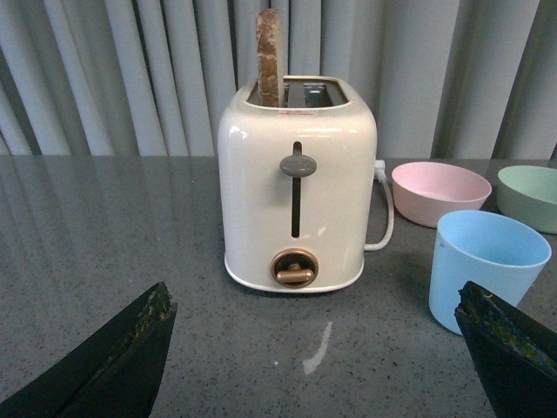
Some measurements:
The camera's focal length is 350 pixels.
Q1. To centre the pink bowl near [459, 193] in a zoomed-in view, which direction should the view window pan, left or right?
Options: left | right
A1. right

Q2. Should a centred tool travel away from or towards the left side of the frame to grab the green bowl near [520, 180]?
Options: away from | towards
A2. away from

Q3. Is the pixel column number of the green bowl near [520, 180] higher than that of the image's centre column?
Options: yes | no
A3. yes

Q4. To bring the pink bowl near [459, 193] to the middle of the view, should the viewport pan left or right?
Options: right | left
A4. right

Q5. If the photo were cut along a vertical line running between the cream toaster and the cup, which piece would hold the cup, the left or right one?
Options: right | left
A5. right

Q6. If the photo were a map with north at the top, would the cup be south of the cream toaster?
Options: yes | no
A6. yes

